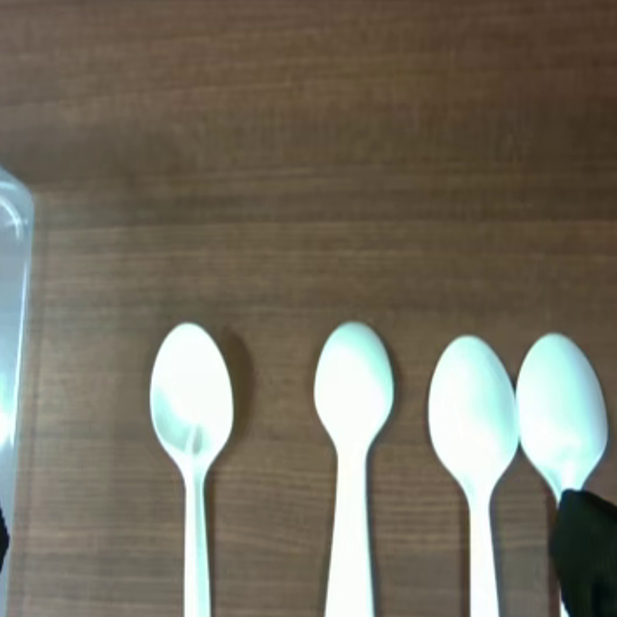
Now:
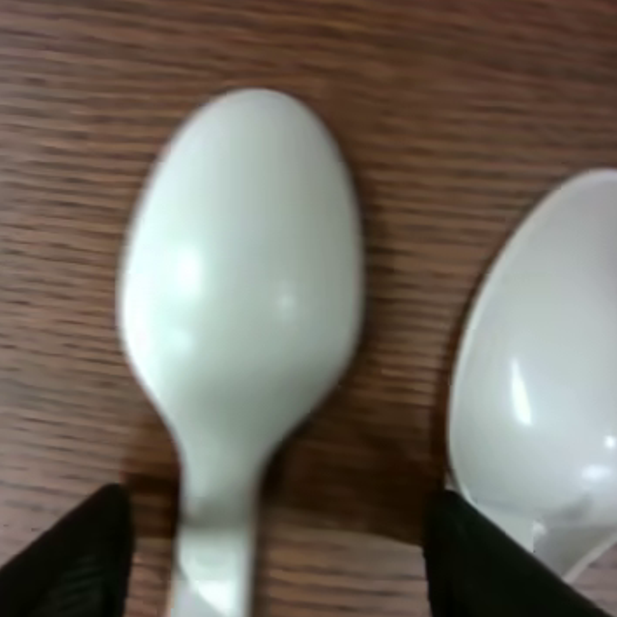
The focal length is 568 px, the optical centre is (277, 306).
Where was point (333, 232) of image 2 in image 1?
[381, 364]
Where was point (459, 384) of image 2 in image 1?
[434, 415]
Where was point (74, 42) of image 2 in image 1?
[293, 314]
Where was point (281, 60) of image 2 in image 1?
[358, 313]
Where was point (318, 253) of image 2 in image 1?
[377, 370]
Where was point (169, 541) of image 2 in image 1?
[332, 494]
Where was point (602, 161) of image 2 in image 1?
[467, 333]
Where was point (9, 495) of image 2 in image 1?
[269, 479]
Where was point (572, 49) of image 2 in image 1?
[449, 301]
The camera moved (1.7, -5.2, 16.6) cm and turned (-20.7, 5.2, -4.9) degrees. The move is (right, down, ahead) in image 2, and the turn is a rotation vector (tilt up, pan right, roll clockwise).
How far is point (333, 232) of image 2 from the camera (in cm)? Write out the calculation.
In image 1: (381, 364)
Lens distortion: small
Without the rotation = (381, 364) rotated by (20.7, -5.2, 4.9) degrees = (334, 163)
Parallax in y = 163 - 232 = -69 px
Pixels from centre = 163 - 306 = -143 px
Depth = (focal length × move down - pixels from centre × move ahead) / parallax = (568 × (-5.2) - (-143) × 16.6) / (-69) = (-2953.6 - (-2373.8)) / (-69) = -579.8 / (-69) = 8.4 cm
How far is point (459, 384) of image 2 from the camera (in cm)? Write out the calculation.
In image 1: (434, 415)
Lens distortion: small
Without the rotation = (434, 415) rotated by (20.7, -5.2, 4.9) degrees = (378, 218)
Parallax in y = 218 - 384 = -166 px
Pixels from centre = 218 - 306 = -88 px
Depth = (focal length × move down - pixels from centre × move ahead) / parallax = (568 × (-5.2) - (-88) × 16.6) / (-166) = (-2953.6 - (-1460.8)) / (-166) = -1492.8 / (-166) = 9.0 cm
